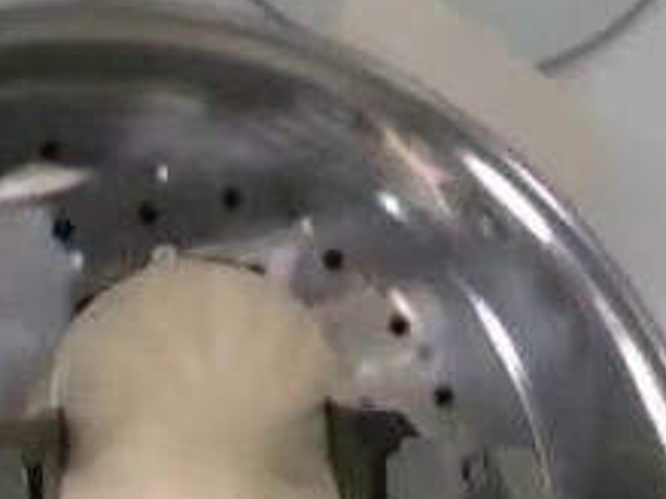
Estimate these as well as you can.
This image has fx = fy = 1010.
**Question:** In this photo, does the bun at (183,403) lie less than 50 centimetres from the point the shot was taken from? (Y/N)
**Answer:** Y.

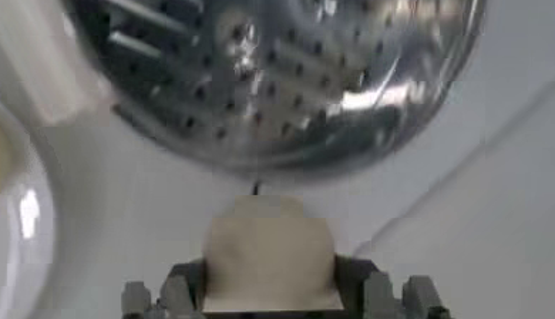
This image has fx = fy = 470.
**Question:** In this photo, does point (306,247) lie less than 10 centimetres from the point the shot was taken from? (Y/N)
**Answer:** N.

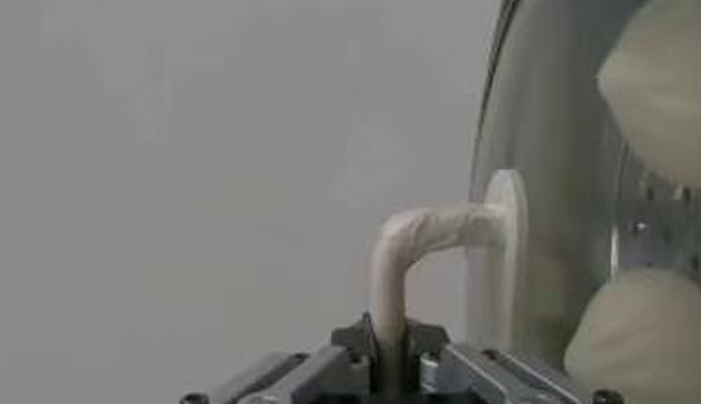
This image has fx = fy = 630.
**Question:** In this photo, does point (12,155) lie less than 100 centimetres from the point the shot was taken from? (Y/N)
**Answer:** Y.

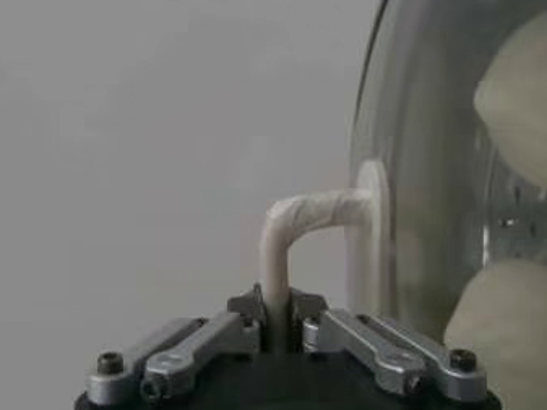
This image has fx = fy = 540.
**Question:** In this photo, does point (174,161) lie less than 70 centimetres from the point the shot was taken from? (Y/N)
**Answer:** Y.

